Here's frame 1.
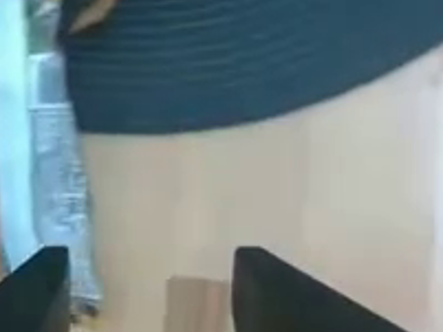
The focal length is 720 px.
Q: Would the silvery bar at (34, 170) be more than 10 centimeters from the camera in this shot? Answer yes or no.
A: Yes
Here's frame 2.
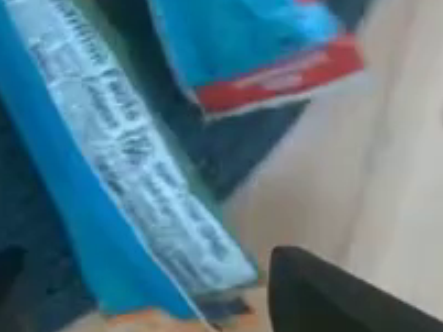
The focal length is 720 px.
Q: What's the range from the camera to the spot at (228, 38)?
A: About 14.5 centimeters
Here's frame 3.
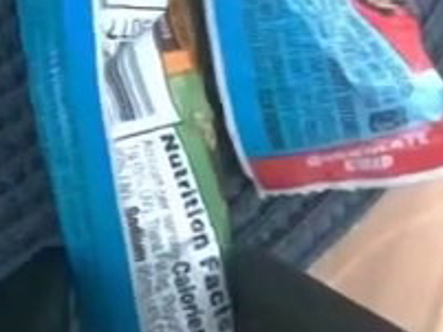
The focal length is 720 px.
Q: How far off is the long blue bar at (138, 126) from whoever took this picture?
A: About 9.7 centimeters
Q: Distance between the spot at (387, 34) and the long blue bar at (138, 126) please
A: About 4.2 centimeters
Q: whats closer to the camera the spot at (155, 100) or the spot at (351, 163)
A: The spot at (155, 100)
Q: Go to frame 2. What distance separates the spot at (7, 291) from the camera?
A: About 8.4 centimeters
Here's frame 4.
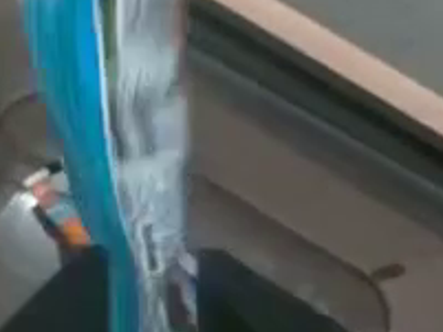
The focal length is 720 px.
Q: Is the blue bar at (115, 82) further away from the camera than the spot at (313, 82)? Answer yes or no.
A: No
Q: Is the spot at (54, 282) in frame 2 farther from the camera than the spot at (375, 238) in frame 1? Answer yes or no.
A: No
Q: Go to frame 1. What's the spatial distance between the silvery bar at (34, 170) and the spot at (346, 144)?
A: About 10.9 centimeters
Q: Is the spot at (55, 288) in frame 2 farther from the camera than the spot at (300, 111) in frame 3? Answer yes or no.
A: Yes
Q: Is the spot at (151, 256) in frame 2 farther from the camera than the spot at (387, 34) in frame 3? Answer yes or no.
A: Yes
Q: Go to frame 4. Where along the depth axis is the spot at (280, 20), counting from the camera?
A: About 31.0 centimeters
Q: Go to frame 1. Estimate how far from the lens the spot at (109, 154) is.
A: About 26.3 centimeters
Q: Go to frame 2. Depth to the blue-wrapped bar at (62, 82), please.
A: About 13.0 centimeters
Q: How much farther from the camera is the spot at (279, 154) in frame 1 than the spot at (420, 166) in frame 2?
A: 8.3 centimeters
